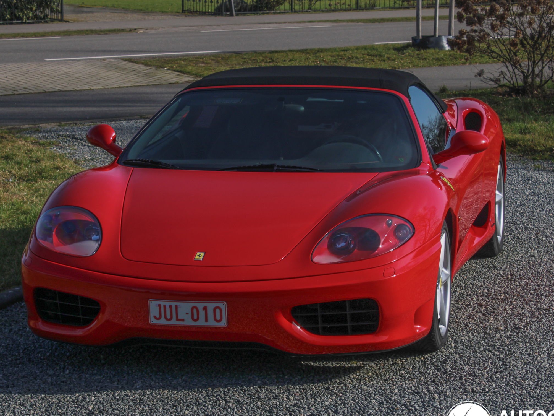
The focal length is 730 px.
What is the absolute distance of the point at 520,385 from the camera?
3.24 m

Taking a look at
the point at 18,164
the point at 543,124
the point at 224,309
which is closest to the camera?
the point at 224,309

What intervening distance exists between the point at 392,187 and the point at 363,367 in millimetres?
870

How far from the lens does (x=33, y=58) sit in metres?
16.0

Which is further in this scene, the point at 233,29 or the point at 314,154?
the point at 233,29

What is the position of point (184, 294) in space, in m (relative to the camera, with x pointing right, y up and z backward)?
(-0.39, -0.36, -3.07)

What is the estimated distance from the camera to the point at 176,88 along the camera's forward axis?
1281 centimetres

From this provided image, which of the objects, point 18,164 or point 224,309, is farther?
point 18,164

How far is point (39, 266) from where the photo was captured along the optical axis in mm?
3319

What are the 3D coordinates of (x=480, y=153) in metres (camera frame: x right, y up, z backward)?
(1.32, 0.36, -4.77)

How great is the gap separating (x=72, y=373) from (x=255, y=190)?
122 centimetres

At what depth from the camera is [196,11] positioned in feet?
99.9

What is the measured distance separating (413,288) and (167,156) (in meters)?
1.66

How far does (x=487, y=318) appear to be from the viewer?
4.04 metres

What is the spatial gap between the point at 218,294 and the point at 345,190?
2.94 ft

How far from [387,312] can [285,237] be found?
0.56 metres

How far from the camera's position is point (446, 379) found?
332cm

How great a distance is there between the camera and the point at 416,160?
12.8 ft

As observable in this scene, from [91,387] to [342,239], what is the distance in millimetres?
1302

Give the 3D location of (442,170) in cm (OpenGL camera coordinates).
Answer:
(90, 20, -399)

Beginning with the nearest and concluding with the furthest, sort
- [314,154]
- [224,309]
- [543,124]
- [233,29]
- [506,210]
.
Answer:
1. [224,309]
2. [314,154]
3. [506,210]
4. [543,124]
5. [233,29]

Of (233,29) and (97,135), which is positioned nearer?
(97,135)

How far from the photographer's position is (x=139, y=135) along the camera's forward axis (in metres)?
4.30
